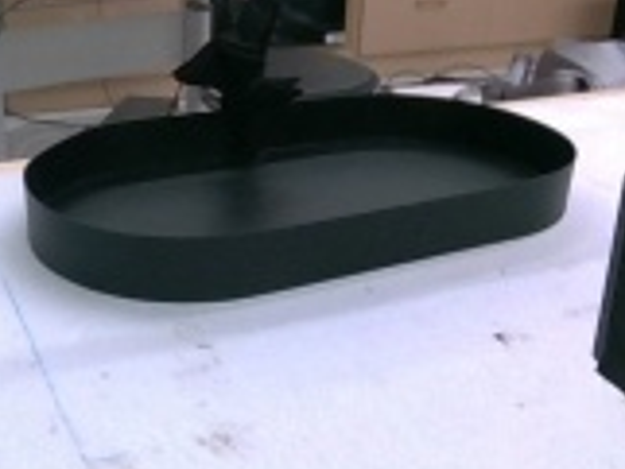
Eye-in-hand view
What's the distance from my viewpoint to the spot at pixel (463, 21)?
3320 millimetres

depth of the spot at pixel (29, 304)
338 millimetres

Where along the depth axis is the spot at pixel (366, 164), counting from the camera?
518 millimetres

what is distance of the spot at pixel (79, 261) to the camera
350 millimetres

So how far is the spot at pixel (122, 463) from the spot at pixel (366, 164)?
296 millimetres

